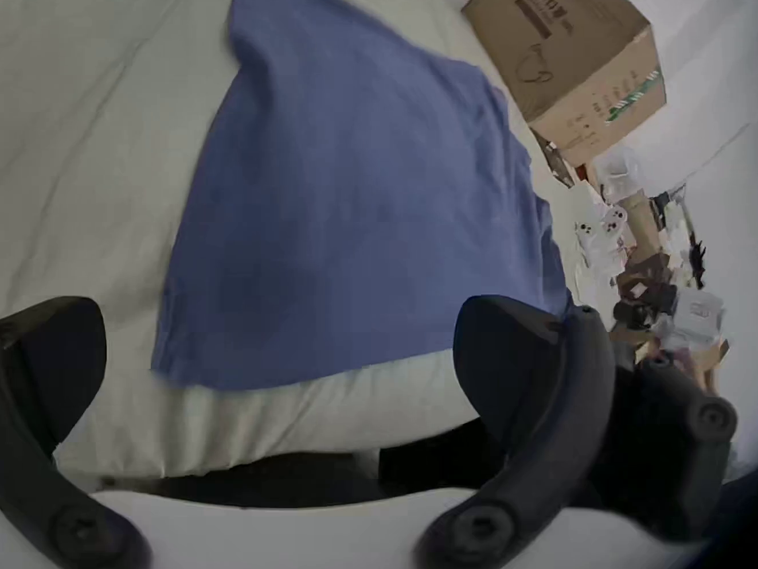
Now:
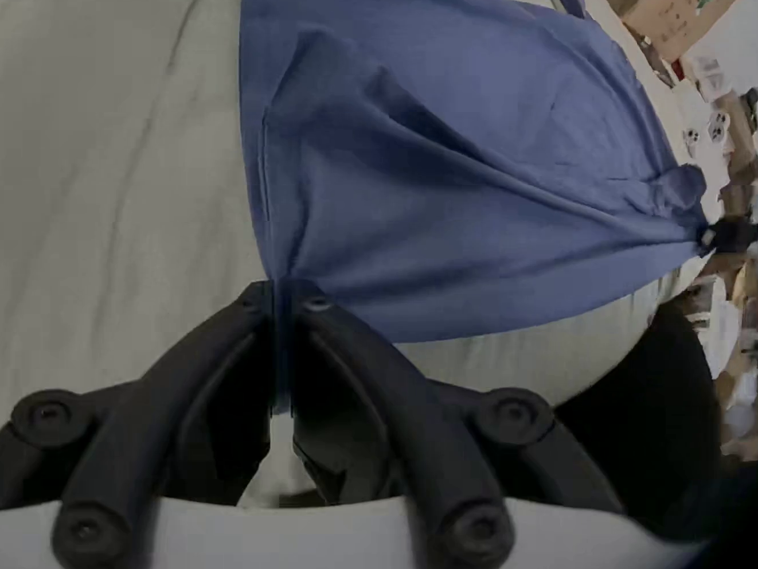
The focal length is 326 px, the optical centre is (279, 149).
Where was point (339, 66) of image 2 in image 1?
[255, 120]
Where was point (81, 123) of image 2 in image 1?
[37, 113]
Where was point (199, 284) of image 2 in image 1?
[107, 267]
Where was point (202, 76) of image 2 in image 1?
[143, 102]
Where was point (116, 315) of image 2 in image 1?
[33, 279]
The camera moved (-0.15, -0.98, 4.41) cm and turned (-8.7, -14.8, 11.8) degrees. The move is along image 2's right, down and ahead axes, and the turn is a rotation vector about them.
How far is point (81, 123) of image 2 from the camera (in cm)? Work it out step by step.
Same point in image 1: (37, 113)
Lens distortion: too large to triangulate
Depth by eye ≈ 16.8 cm
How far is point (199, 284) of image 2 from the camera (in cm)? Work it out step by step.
Same point in image 1: (107, 267)
Lens distortion: too large to triangulate
Depth by eye ≈ 14.4 cm
